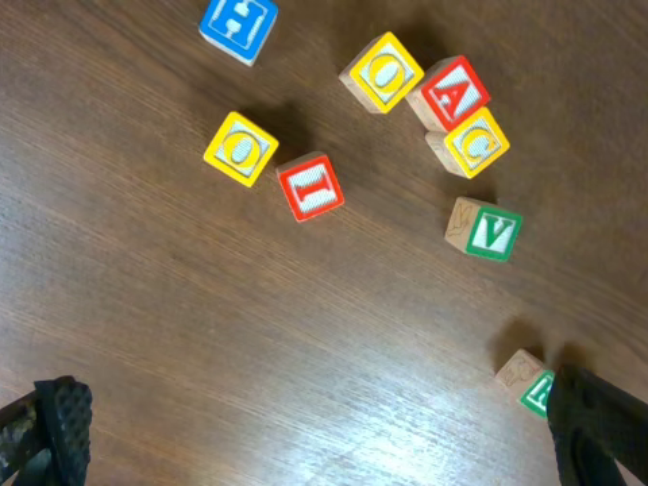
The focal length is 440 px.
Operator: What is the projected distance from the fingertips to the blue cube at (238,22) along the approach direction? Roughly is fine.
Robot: 17cm
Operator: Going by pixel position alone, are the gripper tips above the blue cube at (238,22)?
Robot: no
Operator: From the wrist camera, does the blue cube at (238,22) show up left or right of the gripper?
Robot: left
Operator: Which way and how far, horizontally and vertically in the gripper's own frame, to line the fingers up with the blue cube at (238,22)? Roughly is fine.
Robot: 3cm to the left, 8cm up
